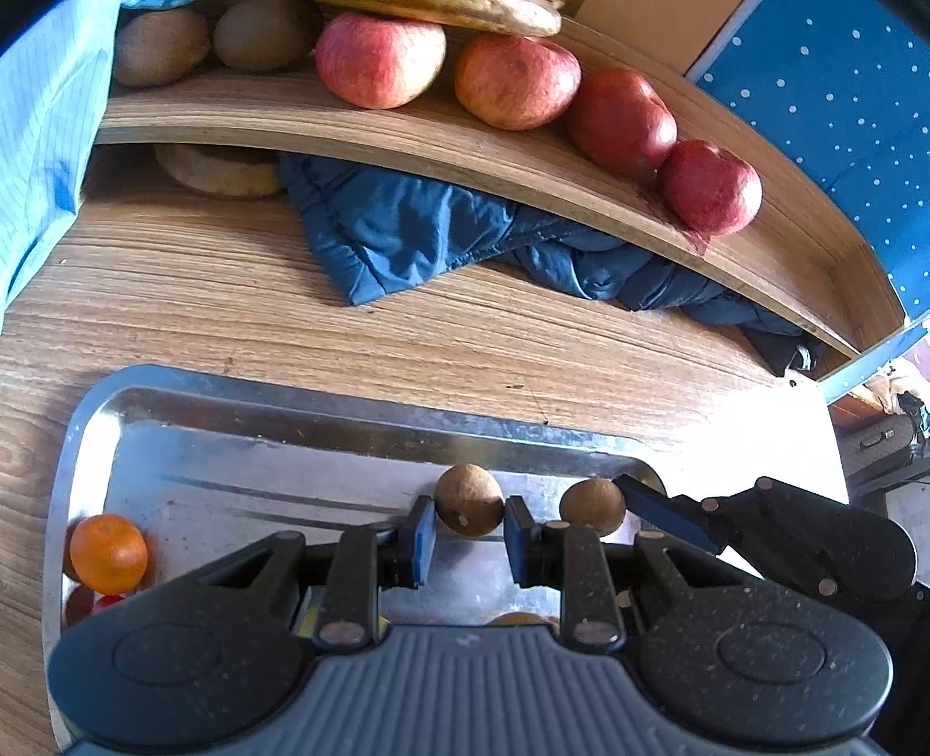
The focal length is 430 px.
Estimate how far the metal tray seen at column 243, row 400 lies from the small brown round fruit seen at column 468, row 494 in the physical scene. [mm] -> 97mm
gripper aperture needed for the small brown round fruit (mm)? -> 27mm
